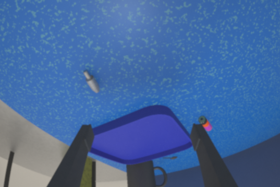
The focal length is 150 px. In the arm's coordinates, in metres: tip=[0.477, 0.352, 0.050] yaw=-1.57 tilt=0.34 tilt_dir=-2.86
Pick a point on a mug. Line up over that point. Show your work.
Mug: pixel (144, 175)
Going straight down, the gripper lands at: (135, 74)
Offset right in the image ≈ 0.009 m
Offset up in the image ≈ -0.329 m
Image right, in the arm's axes = (cos(yaw), sin(yaw)) = (cos(-1.57), sin(-1.57)) = (0.001, -1.000)
Image up, in the arm's axes = (-sin(yaw), cos(yaw)) = (1.000, 0.001)
Move = offset right · image right + offset up · image up = 0.009 · (0.001, -1.000) + (-0.329) · (1.000, 0.001) = (-0.329, -0.009) m
Target = tip + move = (0.477, 0.352) + (-0.329, -0.009) = (0.148, 0.343) m
Length of the move = √((-0.329)² + (-0.009)²) = 0.329 m
Lined up before moving (within 0.02 m)? 0.329 ≥ 0.02, so no
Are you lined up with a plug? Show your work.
Plug: pixel (91, 81)
Going straight down, the gripper lands at: (135, 74)
Offset right in the image ≈ -0.048 m
Offset up in the image ≈ 0.003 m
Image right, in the arm's axes = (cos(yaw), sin(yaw)) = (cos(-1.57), sin(-1.57)) = (0.001, -1.000)
Image up, in the arm's axes = (-sin(yaw), cos(yaw)) = (1.000, 0.001)
Move = offset right · image right + offset up · image up = -0.048 · (0.001, -1.000) + 0.003 · (1.000, 0.001) = (0.003, 0.048) m
Target = tip + move = (0.477, 0.352) + (0.003, 0.048) = (0.480, 0.400) m
Length of the move = √(0.003² + 0.048²) = 0.048 m
Lined up (within 0.02 m)? 0.048 ≥ 0.02, so no
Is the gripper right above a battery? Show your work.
Battery: pixel (204, 123)
Going straight down, the gripper lands at: (135, 74)
Offset right in the image ≈ 0.120 m
Offset up in the image ≈ -0.112 m
Image right, in the arm's axes = (cos(yaw), sin(yaw)) = (cos(-1.57), sin(-1.57)) = (0.001, -1.000)
Image up, in the arm's axes = (-sin(yaw), cos(yaw)) = (1.000, 0.001)
Move = offset right · image right + offset up · image up = 0.120 · (0.001, -1.000) + (-0.112) · (1.000, 0.001) = (-0.112, -0.120) m
Target = tip + move = (0.477, 0.352) + (-0.112, -0.120) = (0.365, 0.232) m
Length of the move = √((-0.112)² + (-0.120)²) = 0.164 m
Lined up (within 0.02 m)? 0.164 ≥ 0.02, so no
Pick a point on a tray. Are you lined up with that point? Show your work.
Tray: pixel (140, 136)
Going straight down, the gripper lands at: (135, 74)
Offset right in the image ≈ 0.005 m
Offset up in the image ≈ -0.159 m
Image right, in the arm's axes = (cos(yaw), sin(yaw)) = (cos(-1.57), sin(-1.57)) = (0.001, -1.000)
Image up, in the arm's axes = (-sin(yaw), cos(yaw)) = (1.000, 0.001)
Move = offset right · image right + offset up · image up = 0.005 · (0.001, -1.000) + (-0.159) · (1.000, 0.001) = (-0.159, -0.005) m
Target = tip + move = (0.477, 0.352) + (-0.159, -0.005) = (0.318, 0.347) m
Length of the move = √((-0.159)² + (-0.005)²) = 0.159 m
Lined up (within 0.02 m)? 0.159 ≥ 0.02, so no
